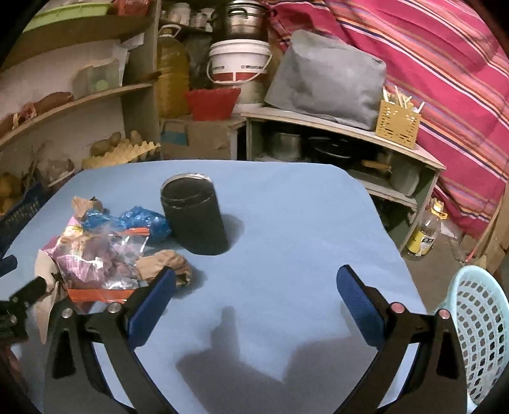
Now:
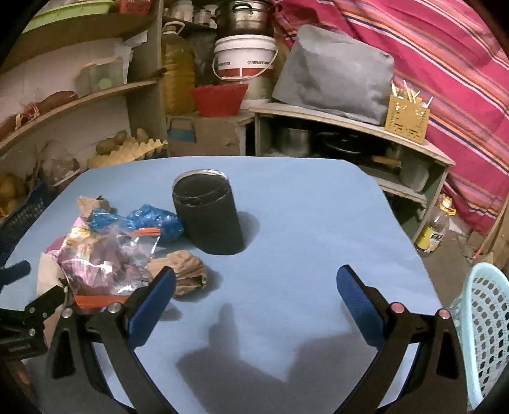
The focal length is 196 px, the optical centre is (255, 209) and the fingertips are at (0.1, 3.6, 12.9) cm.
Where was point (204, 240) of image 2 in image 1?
[190, 241]
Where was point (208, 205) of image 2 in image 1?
[193, 208]
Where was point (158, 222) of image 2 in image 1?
[147, 223]
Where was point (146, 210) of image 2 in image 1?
[137, 212]
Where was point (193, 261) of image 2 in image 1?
[177, 259]
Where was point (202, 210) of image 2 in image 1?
[188, 212]
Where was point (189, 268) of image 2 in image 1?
[174, 266]
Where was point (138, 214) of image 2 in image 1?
[129, 215]
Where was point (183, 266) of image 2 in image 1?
[168, 264]
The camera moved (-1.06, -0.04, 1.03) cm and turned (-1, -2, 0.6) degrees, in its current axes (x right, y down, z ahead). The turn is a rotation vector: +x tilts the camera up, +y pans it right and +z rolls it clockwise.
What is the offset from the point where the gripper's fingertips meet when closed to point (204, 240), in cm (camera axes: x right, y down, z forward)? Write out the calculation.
In image 1: (190, 241)
Lens distortion: small
With the camera's turn undone = (190, 241) rotated by (1, 2, -0.6) degrees = (198, 238)
Parallax in x = 198 - 204 = -6 px, too small to triangulate
Depth by eye ≈ 19.1 cm
Right of the camera ≈ -5.1 cm
Down from the camera ≈ 3.2 cm
Offset = (right, down, depth) - fingertips = (-5.1, 3.2, 19.1) - (0.1, 3.6, 12.9) = (-5.2, -0.4, 6.2) cm
Between the fingers? no
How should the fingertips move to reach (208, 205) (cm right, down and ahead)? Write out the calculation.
In image 1: (193, 208)
Lens distortion: small
With the camera's turn undone = (193, 208) rotated by (1, 2, -0.6) degrees = (200, 205)
Parallax in x = 200 - 208 = -8 px, too small to triangulate
Depth by eye ≈ 17.0 cm
Right of the camera = (x - centre x) × depth / focal length = (208 - 255) × 17.0 / 196 = -4.1 cm
Down from the camera = (y - centre y) × depth / focal length = (205 - 209) × 17.0 / 196 = -0.3 cm
Offset = (right, down, depth) - fingertips = (-4.1, -0.3, 17.0) - (0.1, 3.6, 12.9) = (-4.2, -3.9, 4.1) cm
Between the fingers? no
